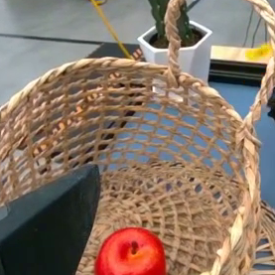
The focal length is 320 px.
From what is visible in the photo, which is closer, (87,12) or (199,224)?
(199,224)

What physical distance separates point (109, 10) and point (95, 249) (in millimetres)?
3802

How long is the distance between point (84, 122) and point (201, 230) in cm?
21.0

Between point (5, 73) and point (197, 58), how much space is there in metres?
2.741

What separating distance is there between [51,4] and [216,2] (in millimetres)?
2177

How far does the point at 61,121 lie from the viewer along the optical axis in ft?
1.314

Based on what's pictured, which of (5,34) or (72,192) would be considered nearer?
(72,192)

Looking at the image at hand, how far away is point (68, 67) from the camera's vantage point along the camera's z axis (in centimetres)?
35.4

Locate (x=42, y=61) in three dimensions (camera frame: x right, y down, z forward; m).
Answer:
(-0.853, -0.689, 3.046)

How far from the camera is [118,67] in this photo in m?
0.365

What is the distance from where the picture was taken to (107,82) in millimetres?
386

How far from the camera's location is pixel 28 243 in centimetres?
7.2

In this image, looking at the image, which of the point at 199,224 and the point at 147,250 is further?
the point at 199,224

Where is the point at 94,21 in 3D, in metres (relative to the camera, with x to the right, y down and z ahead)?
(-0.461, -1.284, 3.604)

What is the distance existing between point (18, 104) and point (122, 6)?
385.4 centimetres

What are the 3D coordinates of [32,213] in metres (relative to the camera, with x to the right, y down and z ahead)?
(-0.023, 0.017, 0.076)

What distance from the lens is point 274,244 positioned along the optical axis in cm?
39.1

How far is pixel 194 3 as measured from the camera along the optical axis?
11.310 feet

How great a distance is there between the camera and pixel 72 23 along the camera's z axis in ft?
12.093

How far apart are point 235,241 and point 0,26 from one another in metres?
4.371

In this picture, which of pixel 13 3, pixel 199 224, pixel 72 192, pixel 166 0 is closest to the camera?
pixel 72 192

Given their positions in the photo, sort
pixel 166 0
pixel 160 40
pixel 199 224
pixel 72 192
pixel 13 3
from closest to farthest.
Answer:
1. pixel 72 192
2. pixel 199 224
3. pixel 166 0
4. pixel 160 40
5. pixel 13 3

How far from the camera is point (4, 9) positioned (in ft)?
14.729
